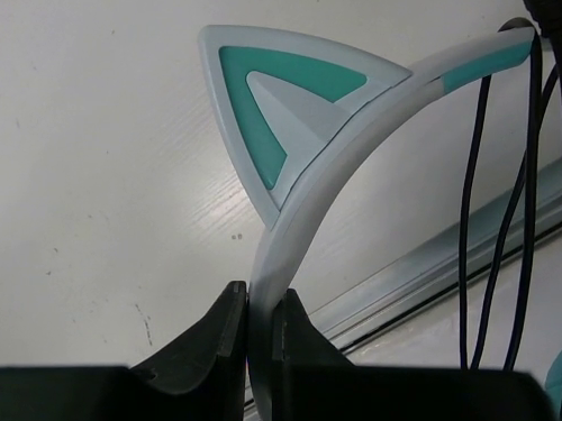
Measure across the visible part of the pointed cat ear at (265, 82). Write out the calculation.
True size ≈ 4.1 cm
Edges: (206, 28), (330, 141)
Size in pixels = √((330 − 206)² + (141 − 28)²) = 168 px
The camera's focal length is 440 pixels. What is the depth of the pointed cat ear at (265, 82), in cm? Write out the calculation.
Depth = focal length × true size ÷ size in pixels = 440 × 4.1 ÷ 168 = 10.7 cm
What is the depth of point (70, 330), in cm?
41.1
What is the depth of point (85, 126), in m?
0.353
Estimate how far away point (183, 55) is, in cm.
31.9
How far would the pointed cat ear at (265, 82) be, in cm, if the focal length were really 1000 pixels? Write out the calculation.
Depth = focal length × true size ÷ size in pixels = 1000 × 4.1 ÷ 168 = 24.4 cm
